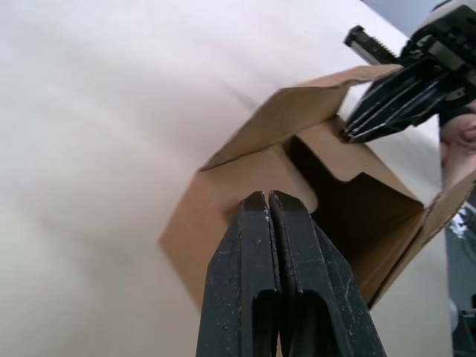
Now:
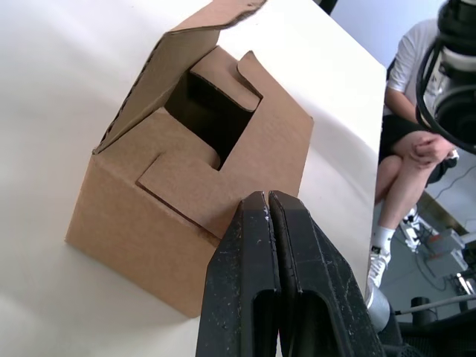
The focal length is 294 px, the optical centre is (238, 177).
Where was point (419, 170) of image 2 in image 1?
[469, 156]
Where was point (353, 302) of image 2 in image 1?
on the gripper
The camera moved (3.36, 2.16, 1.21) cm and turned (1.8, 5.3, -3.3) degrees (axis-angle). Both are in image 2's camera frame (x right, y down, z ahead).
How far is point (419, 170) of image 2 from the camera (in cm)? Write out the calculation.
Same point in image 1: (469, 156)
Lens distortion: small
With the camera's turn undone = (469, 156) rotated by (-1.8, -5.3, 3.3) degrees = (428, 178)
Disparity in x = 428 − 419 = 9 px, too small to triangulate
Depth by eye ≈ 96.7 cm
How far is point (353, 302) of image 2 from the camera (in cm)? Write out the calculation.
Same point in image 1: it moves with the camera, so can't triangulate
Depth by eye ≈ 5.7 cm
